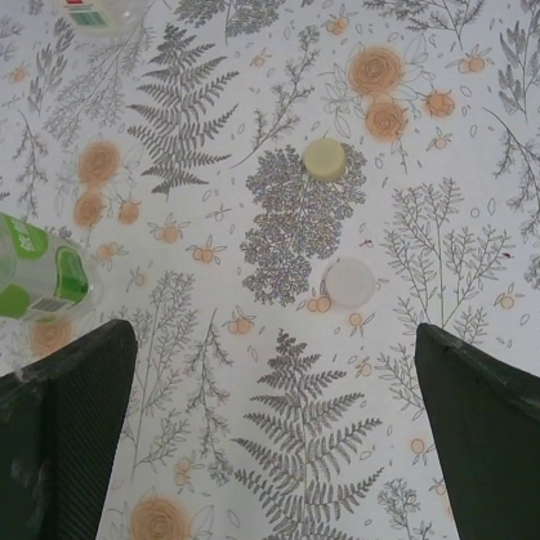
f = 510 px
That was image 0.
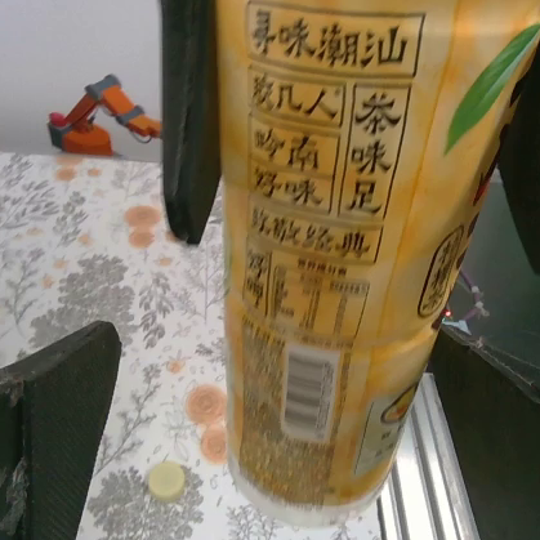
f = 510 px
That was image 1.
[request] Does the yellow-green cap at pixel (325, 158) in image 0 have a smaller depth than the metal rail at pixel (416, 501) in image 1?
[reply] Yes
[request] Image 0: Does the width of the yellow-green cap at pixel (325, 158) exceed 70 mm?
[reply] No
